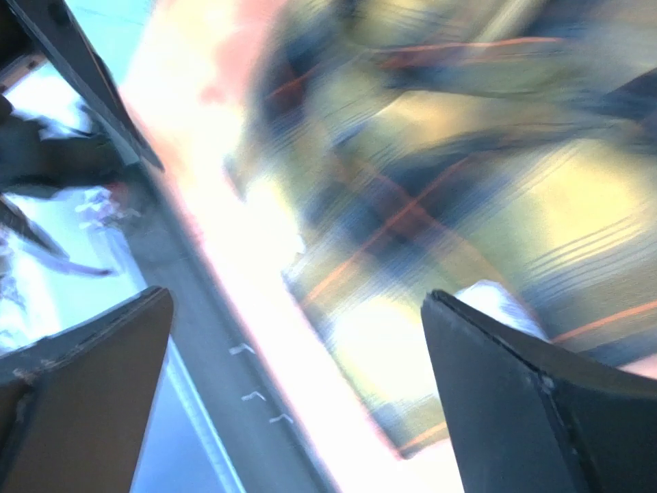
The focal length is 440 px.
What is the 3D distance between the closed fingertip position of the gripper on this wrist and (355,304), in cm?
16.7

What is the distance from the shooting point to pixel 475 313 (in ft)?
0.380

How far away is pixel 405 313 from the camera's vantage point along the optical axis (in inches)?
11.19

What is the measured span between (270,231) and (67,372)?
0.283 meters

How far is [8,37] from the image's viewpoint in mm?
188

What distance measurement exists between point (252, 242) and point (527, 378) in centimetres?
31.4

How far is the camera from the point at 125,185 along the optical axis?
515mm

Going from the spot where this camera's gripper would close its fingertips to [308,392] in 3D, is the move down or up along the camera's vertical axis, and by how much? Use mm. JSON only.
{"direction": "down", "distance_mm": 100}

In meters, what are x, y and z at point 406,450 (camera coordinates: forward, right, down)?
(0.298, 0.051, 0.136)

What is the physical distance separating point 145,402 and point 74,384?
0.042 metres

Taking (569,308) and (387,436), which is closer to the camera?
(569,308)

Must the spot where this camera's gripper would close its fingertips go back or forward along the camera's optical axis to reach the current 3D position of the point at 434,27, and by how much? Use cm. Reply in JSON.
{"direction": "forward", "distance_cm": 8.9}

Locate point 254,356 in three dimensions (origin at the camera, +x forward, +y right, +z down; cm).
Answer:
(39.6, -6.8, 9.9)

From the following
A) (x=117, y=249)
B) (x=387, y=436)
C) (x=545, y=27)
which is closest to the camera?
(x=545, y=27)

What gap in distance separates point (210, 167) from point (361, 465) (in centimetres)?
28.3

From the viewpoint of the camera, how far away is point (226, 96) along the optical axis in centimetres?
37.8

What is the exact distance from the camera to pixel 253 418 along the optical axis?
1.329 feet

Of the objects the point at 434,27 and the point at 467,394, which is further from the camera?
the point at 434,27

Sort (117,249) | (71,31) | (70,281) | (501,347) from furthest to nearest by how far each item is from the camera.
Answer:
(70,281)
(117,249)
(71,31)
(501,347)

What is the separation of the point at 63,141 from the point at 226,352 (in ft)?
0.996

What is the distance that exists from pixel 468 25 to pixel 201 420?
43.3 centimetres

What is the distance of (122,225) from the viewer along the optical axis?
537mm

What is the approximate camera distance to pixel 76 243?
0.655 metres

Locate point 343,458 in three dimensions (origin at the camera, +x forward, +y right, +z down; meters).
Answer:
(0.338, 0.011, 0.162)

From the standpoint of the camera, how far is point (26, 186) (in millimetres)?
443

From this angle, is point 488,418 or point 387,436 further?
point 387,436

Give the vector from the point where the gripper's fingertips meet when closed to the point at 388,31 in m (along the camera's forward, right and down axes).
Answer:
(0.104, 0.045, -0.139)
